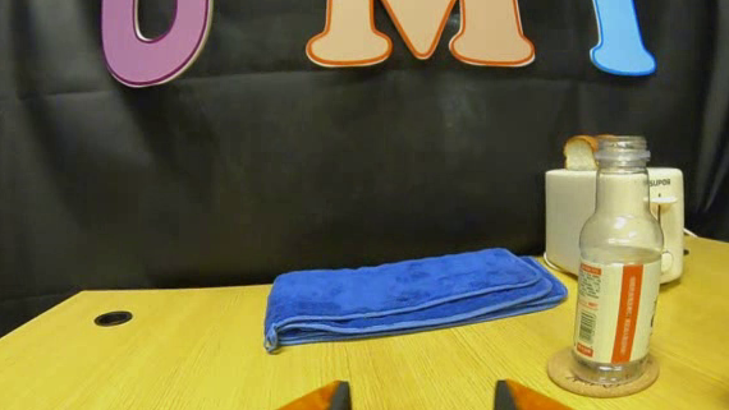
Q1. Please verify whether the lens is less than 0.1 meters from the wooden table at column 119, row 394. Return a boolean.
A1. False

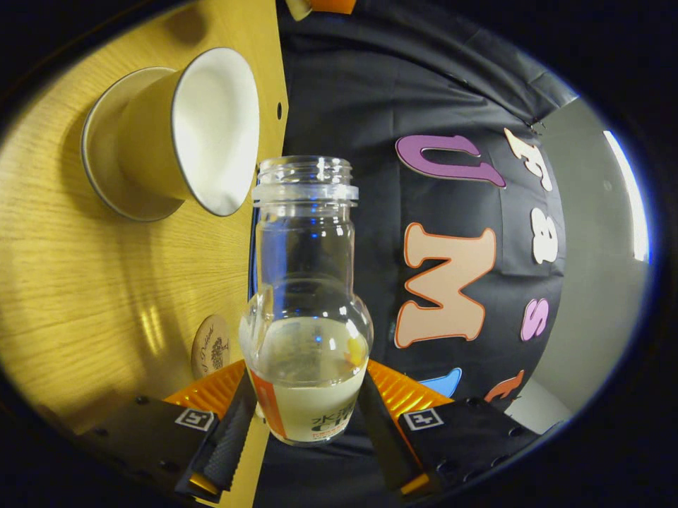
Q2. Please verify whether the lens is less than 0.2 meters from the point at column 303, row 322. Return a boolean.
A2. True

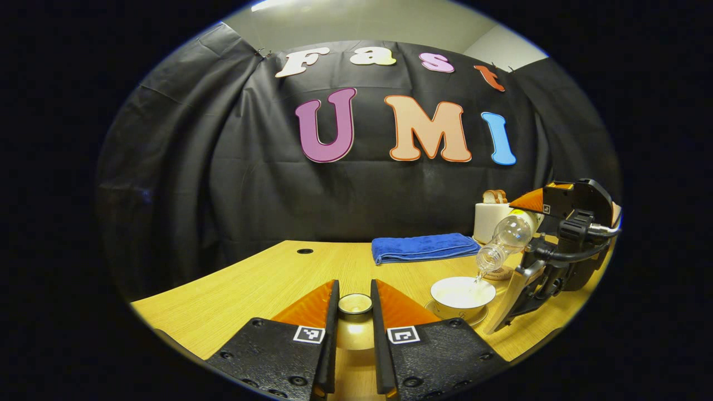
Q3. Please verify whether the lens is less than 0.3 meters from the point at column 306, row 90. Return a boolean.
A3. False

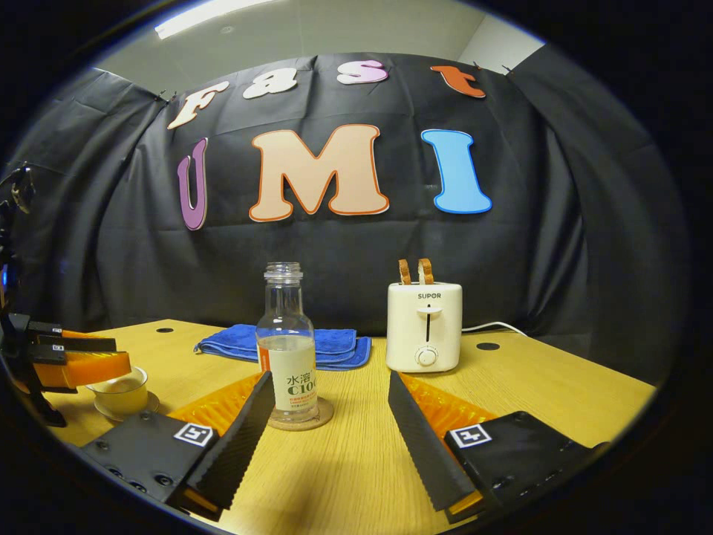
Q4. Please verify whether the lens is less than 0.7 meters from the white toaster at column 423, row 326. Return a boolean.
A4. True

